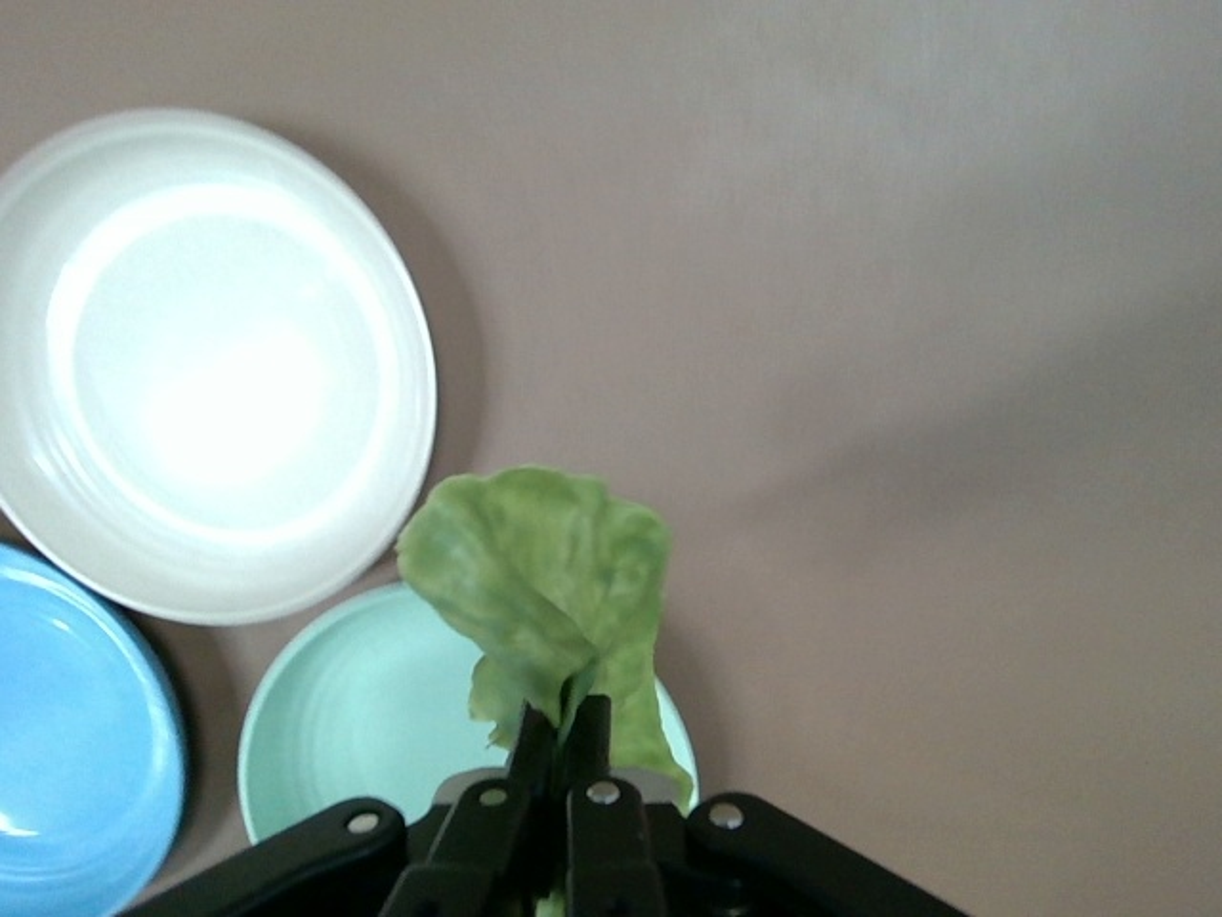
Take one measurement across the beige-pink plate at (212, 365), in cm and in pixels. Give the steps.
Actual size ≈ 19.9 cm
Edge pixels: (218, 115), (218, 625)
Apparent size = 625 − 115 = 510 px
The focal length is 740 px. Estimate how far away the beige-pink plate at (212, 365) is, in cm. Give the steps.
Depth = focal length × actual size ÷ apparent size = 740 × 19.9 ÷ 510 = 28.9 cm
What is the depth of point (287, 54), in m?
0.286
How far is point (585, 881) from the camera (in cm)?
8.9
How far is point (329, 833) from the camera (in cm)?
10.5
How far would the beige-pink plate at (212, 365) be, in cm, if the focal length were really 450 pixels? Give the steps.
Depth = focal length × actual size ÷ apparent size = 450 × 19.9 ÷ 510 = 17.6 cm
